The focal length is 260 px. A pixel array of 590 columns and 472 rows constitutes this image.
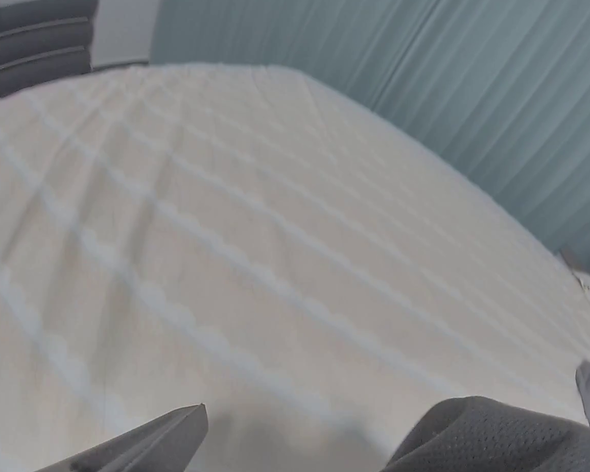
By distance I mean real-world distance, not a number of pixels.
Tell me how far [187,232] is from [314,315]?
0.14 meters

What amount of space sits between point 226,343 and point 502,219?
99.9 centimetres

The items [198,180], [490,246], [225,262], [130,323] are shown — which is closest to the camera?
[130,323]

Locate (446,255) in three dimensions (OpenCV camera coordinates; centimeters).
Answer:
(24.6, 2.5, 38.8)

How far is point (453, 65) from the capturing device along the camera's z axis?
1.00 m

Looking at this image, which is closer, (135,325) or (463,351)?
(135,325)

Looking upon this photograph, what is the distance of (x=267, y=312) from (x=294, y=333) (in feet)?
0.09

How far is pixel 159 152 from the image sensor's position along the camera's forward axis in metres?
0.30

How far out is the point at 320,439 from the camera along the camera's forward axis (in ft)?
0.47

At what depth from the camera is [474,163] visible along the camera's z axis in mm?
1154

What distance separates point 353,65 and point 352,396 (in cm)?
146.4

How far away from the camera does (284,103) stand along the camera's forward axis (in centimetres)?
62.8

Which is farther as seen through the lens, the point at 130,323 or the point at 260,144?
the point at 260,144

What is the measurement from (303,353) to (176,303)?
102 mm

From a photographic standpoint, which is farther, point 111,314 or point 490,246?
point 490,246

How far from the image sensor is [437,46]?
39.34 inches

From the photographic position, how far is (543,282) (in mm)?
544

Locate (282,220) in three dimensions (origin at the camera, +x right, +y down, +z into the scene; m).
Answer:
(-0.014, -0.017, 0.294)

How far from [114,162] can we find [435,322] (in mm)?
403

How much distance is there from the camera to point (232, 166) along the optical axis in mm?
339

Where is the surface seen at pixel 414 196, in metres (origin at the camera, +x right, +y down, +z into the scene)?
(0.239, -0.085, 0.509)

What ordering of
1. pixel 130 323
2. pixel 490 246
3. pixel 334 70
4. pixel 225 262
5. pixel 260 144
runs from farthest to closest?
pixel 334 70
pixel 490 246
pixel 260 144
pixel 225 262
pixel 130 323

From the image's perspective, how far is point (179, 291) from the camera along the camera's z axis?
190mm
